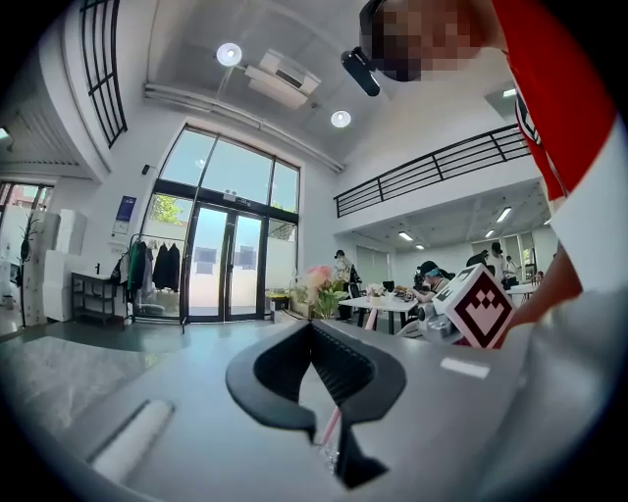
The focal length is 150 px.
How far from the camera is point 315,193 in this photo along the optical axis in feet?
14.340

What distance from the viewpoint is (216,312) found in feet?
8.427

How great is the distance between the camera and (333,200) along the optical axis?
15.924ft

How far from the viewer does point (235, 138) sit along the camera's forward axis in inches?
121.90

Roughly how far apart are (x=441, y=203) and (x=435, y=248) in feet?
15.342

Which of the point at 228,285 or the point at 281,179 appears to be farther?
the point at 281,179

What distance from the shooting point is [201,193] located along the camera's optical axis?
253.5 cm

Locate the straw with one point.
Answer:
(332, 426)

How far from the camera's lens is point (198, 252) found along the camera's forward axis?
2.492 meters

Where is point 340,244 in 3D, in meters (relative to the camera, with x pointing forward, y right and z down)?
(4.832, 0.966, -0.146)

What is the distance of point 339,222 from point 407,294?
3617mm

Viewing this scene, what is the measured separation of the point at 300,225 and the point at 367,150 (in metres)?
3.226

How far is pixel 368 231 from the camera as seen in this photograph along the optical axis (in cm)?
508.1

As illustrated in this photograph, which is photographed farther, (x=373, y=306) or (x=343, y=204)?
(x=343, y=204)

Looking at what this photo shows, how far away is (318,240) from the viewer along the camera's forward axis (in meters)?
4.207

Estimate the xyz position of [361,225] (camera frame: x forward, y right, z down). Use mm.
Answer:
(3988, 1392, -673)

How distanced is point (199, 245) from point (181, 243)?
0.363m

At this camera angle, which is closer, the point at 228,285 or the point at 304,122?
the point at 228,285
